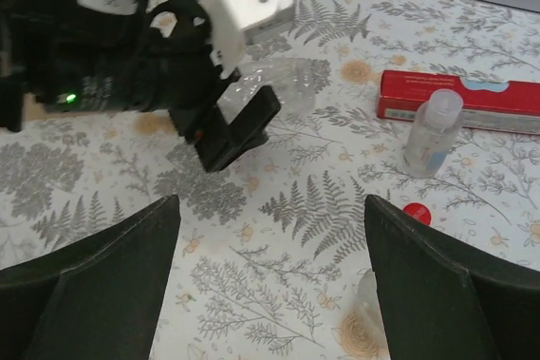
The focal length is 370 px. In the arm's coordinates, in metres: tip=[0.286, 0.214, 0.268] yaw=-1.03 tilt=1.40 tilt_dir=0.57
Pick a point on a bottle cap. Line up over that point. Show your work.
Bottle cap: pixel (443, 106)
Going straight down, the gripper lands at: (314, 304)
Gap right in the picture ≈ 0.125 m
Gap up in the picture ≈ 0.137 m
Picture right, in the arm's axes = (cos(yaw), sin(yaw)) = (cos(-1.03), sin(-1.03)) = (0.515, -0.857)
Picture up, in the arm's axes = (-sin(yaw), cos(yaw)) = (0.857, 0.515)
Move = gap right × picture right + gap up × picture up = 0.125 × (0.515, -0.857) + 0.137 × (0.857, 0.515) = (0.182, -0.037) m
Target = tip + move = (0.286, 0.214) + (0.182, -0.037) = (0.468, 0.177) m
Distance to move = √(0.182² + (-0.037)²) = 0.186 m
Lined up to begin with (within 0.02 m)? 0.186 ≥ 0.02, so no
